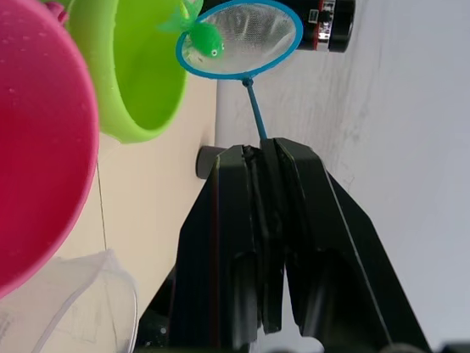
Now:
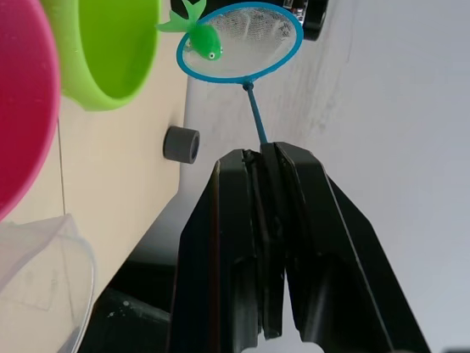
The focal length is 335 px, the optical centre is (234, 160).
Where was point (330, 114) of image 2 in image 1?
[363, 124]
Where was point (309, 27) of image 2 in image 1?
[336, 39]
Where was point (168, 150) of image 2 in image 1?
[200, 169]
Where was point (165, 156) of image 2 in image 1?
[197, 176]
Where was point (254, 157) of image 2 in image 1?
on the gripper
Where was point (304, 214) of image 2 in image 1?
on the gripper
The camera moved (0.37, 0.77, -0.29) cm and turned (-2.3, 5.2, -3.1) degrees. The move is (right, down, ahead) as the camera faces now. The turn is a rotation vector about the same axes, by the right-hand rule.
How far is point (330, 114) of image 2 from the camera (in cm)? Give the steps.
Match in image 1: (363, 124)
Lens distortion: small
Corrected for the turn = (363, 124) rotated by (2.3, -5.2, 3.1) degrees = (332, 118)
Disparity in y = 118 - 114 = 4 px, too small to triangulate
Depth by eye ≈ 69.1 cm
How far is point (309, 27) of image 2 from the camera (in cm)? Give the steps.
Match in image 1: (336, 39)
Lens distortion: small
Corrected for the turn = (336, 39) rotated by (2.3, -5.2, 3.1) degrees = (311, 32)
Disparity in y = 32 - 27 = 5 px, too small to triangulate
Depth by eye ≈ 46.2 cm
